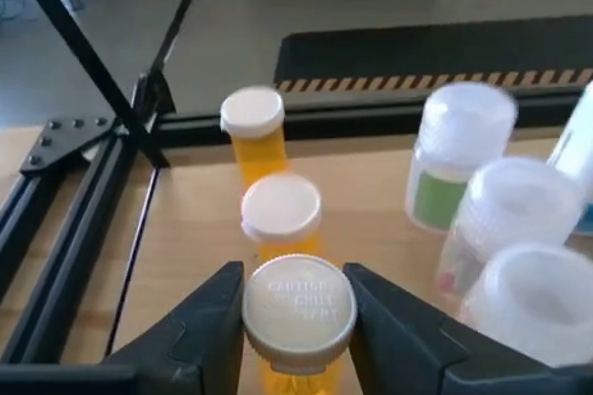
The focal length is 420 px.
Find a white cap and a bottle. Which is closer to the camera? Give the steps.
White cap: at (299, 311), depth ≈ 8.9 cm
Bottle: at (470, 109), depth ≈ 15.5 cm
Comparison: 8.9 < 15.5
Closer: white cap
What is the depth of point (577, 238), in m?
0.178
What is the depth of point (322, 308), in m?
0.089
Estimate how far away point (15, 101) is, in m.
2.137
